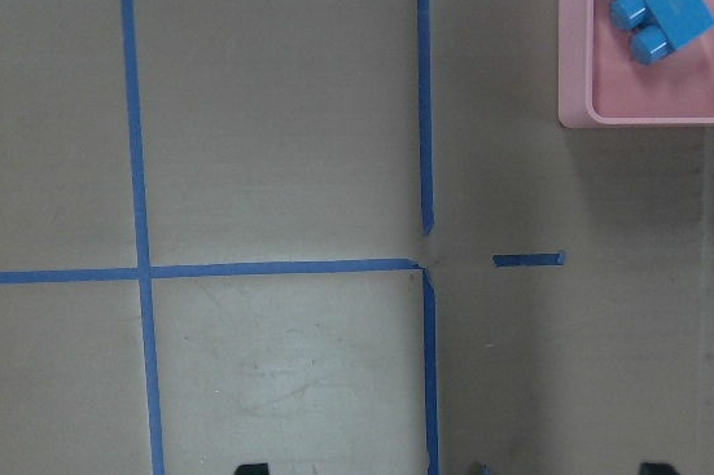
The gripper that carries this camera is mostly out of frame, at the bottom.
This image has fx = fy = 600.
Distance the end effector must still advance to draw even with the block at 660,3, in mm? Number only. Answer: 328
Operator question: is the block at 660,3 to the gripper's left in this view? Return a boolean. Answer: false
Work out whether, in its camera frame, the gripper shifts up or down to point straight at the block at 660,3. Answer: up
